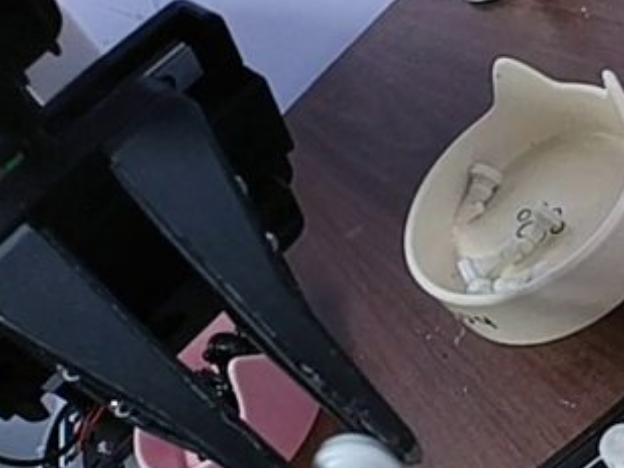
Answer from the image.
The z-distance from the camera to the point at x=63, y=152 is 5 in.
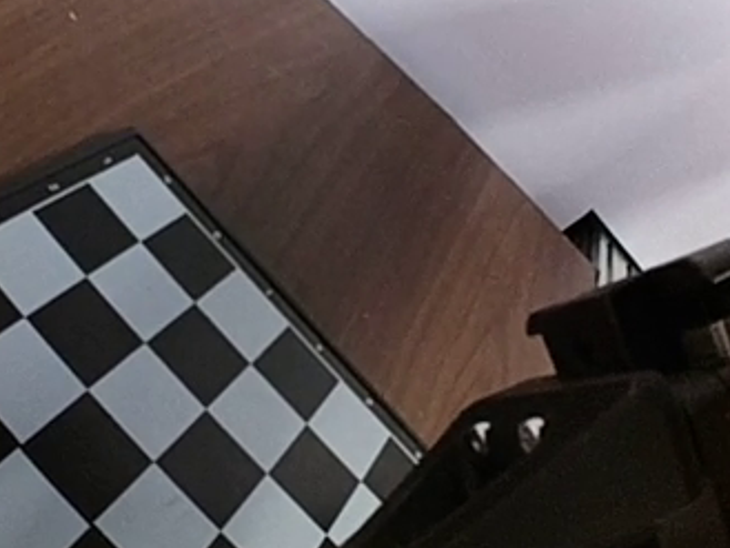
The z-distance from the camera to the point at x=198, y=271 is 11 in.
